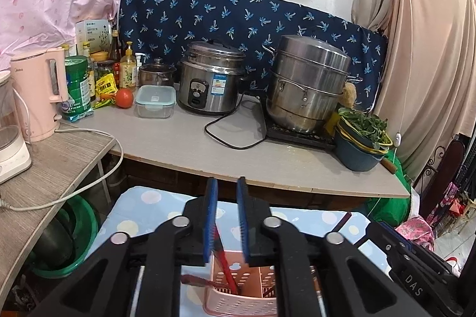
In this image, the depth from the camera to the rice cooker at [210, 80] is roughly 707 mm.
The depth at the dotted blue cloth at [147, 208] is 410 mm.
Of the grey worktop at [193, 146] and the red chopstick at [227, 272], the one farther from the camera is the grey worktop.
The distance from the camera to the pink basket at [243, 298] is 165 mm.
